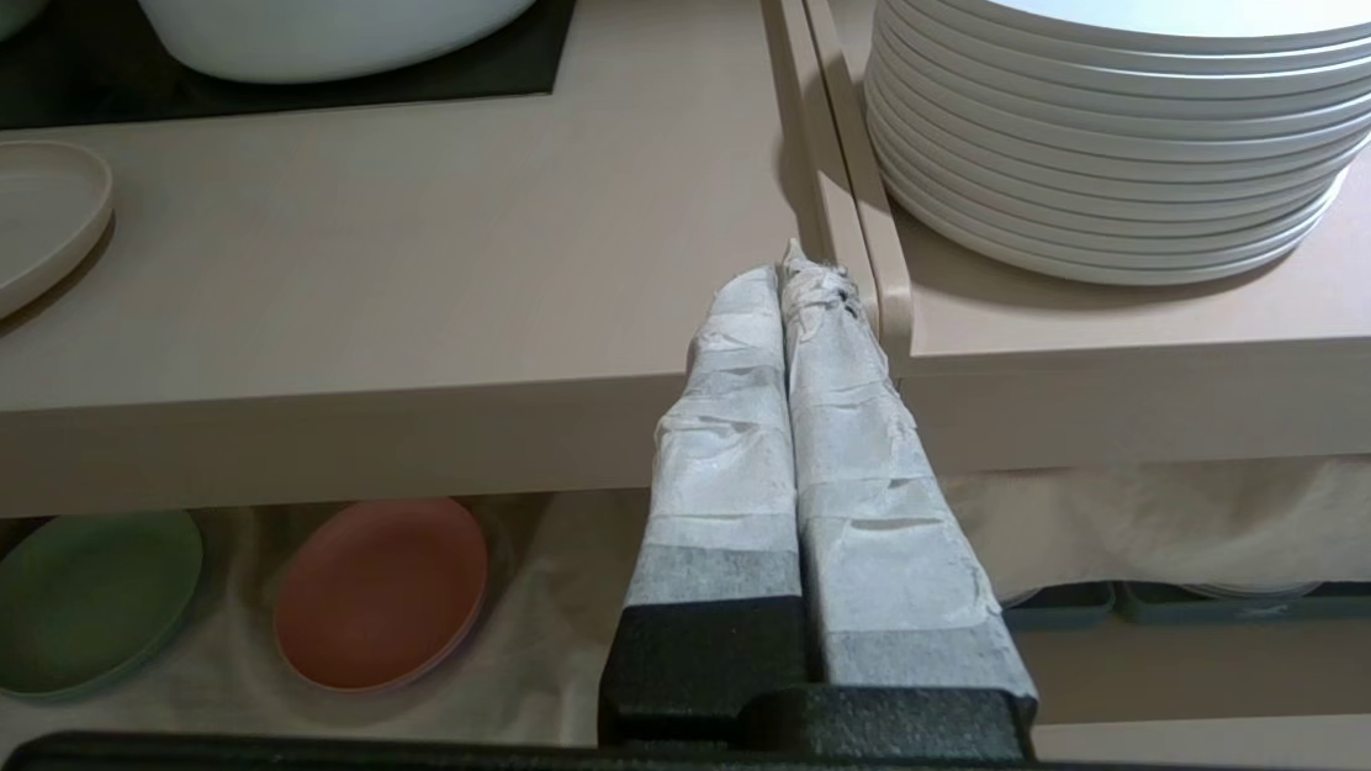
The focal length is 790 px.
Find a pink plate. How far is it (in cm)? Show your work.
Position in the image: (380, 592)
Endpoints: (276, 599), (486, 591)
Apparent size = √((486 − 276)² + (599 − 591)²) = 210 px
Actual size ≈ 19.4 cm
Distance from the camera = focal length × actual size / apparent size = 790 × 19.4 / 210 = 73.0 cm
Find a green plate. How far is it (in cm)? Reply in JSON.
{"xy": [81, 606], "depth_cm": 73.2}
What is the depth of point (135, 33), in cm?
63.1
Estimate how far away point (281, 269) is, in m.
0.413
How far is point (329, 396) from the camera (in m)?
0.350
